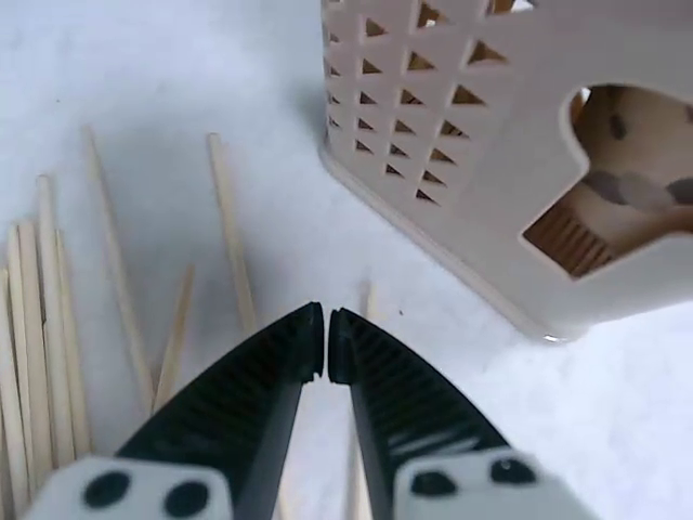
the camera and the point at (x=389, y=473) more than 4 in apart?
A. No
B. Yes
A. No

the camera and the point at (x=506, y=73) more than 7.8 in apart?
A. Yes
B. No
B. No

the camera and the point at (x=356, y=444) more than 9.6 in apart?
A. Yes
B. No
B. No

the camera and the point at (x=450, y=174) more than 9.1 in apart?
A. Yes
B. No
B. No

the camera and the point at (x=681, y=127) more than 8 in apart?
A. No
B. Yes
A. No

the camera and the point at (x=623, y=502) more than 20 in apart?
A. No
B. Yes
A. No

